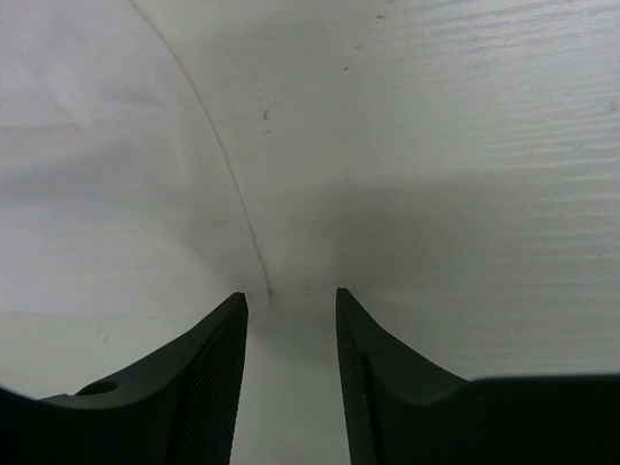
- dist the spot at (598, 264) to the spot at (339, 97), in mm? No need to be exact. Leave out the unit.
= 90
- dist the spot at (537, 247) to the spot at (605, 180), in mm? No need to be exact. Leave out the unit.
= 25
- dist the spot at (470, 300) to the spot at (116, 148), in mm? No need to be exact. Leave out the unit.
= 138
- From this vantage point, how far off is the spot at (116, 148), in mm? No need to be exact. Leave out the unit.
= 170
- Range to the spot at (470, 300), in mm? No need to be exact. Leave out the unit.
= 141
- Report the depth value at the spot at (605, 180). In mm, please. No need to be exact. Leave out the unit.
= 122
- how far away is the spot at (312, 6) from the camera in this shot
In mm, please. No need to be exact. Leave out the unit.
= 136
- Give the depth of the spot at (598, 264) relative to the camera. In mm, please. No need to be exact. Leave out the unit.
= 127
